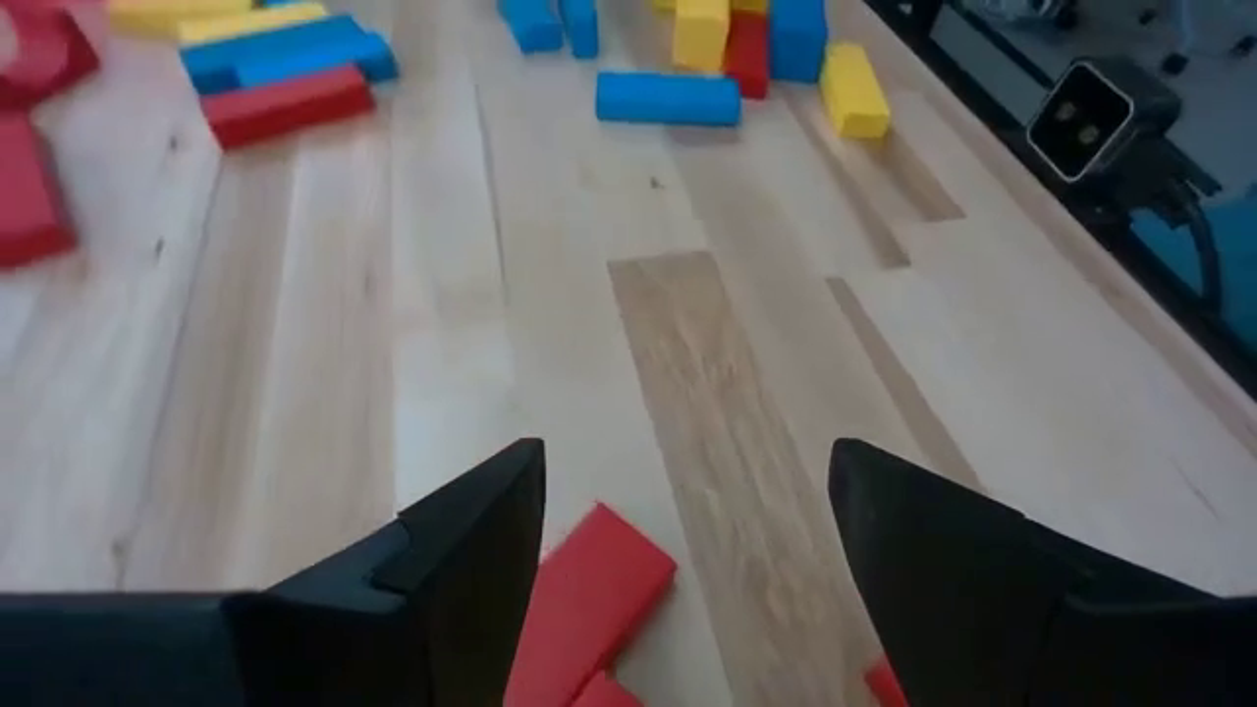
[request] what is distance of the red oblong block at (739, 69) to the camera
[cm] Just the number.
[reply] 34.7
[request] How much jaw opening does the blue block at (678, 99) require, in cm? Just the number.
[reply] 2.5
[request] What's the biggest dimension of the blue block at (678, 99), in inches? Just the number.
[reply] 2.9
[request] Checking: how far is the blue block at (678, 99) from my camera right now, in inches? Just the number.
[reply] 12.9
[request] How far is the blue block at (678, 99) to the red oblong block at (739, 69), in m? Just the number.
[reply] 0.047
